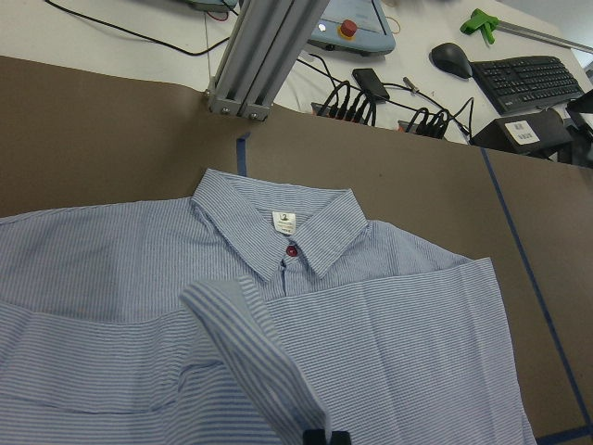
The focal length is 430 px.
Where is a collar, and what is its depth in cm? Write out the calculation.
Location: (229, 198)
Opposite edges: (210, 220), (352, 241)
Span in the image = √((352 − 210)² + (241 − 220)²) = 144 px
Actual span ≈ 15.1 cm
Depth = focal length × actual span ÷ span in the image = 430 × 15.1 ÷ 144 = 45.1 cm
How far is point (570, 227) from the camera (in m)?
0.674
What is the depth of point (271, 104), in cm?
47.5
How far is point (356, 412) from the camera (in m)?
0.377
